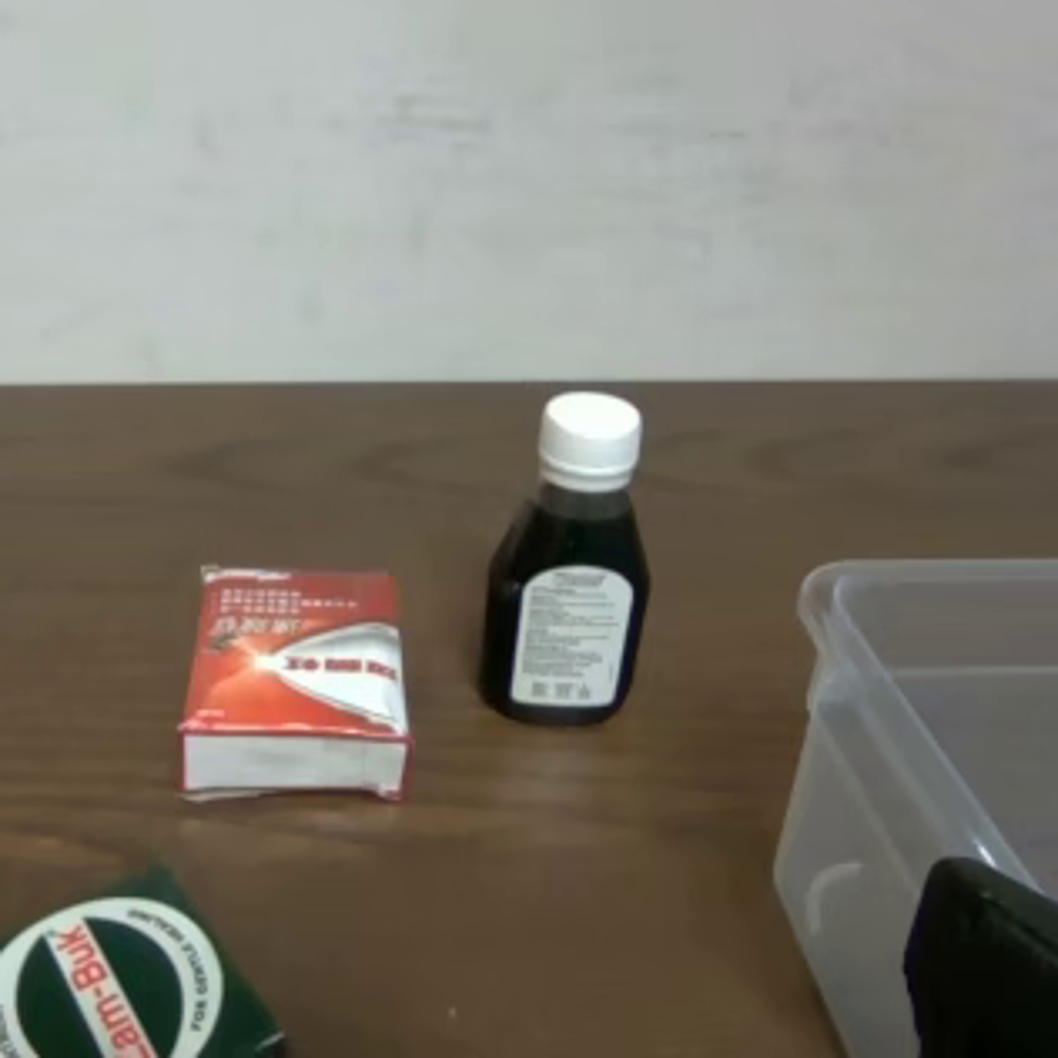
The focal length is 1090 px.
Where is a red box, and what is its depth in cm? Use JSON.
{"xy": [299, 667], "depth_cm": 34.4}
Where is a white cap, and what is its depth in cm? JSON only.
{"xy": [587, 420], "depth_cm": 32.7}
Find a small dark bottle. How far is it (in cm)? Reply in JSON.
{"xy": [567, 570], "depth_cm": 34.1}
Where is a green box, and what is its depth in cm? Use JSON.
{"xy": [112, 1019], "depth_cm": 24.2}
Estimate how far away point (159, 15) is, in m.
0.509
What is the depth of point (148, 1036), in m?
0.240
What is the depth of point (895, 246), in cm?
60.1
